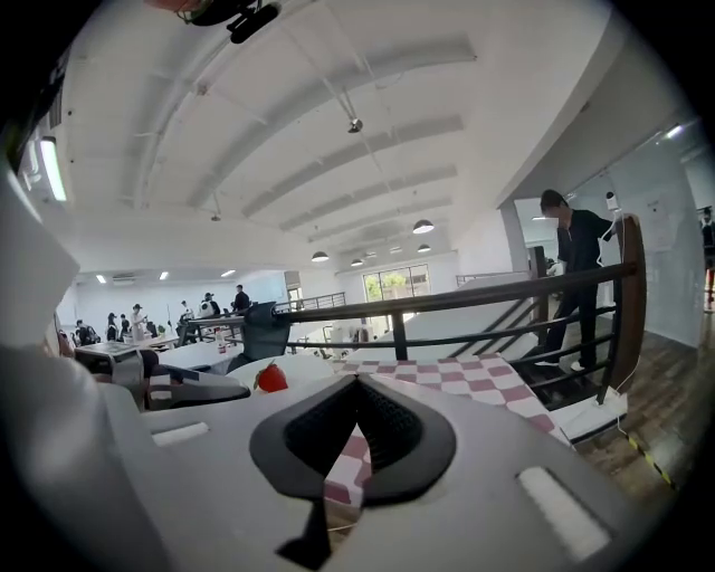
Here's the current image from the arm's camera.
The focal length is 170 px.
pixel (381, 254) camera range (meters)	6.1
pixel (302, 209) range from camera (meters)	4.1
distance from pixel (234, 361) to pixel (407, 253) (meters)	5.8
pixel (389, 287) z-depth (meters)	5.9
